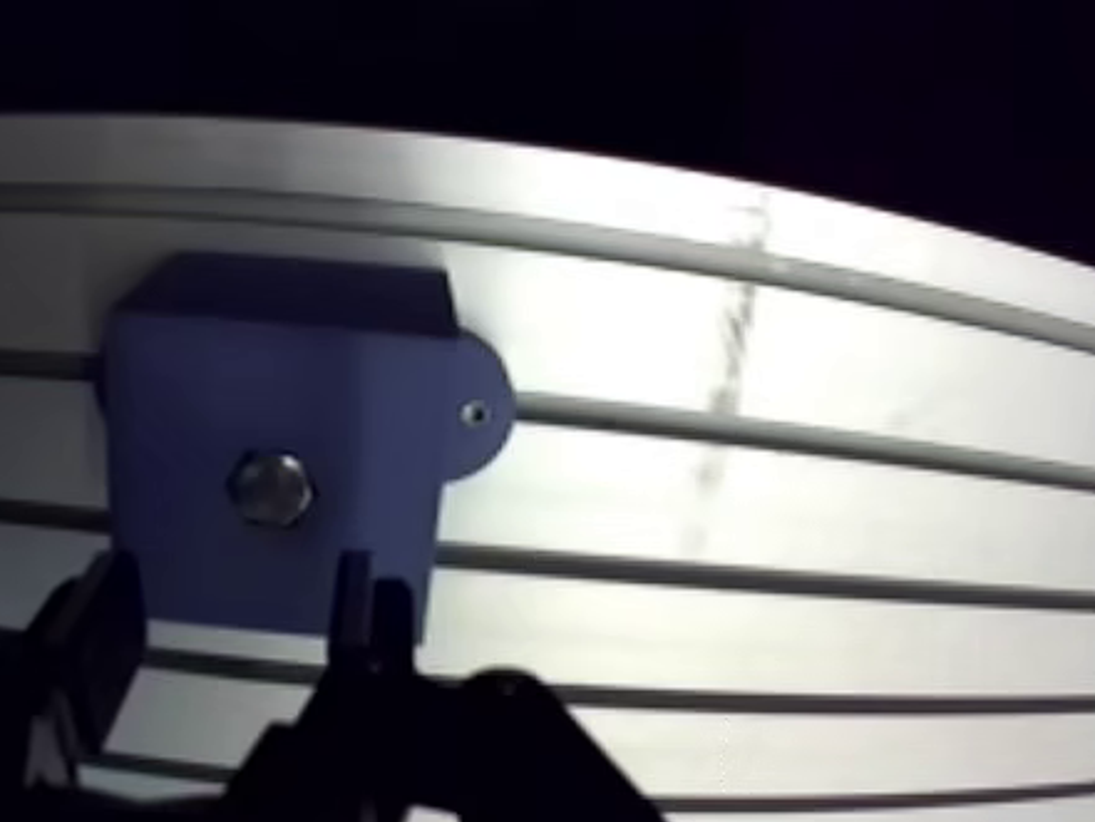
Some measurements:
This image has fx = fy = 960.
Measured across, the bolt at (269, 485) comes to 1.8 centimeters.
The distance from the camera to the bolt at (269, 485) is 20.3 centimeters.
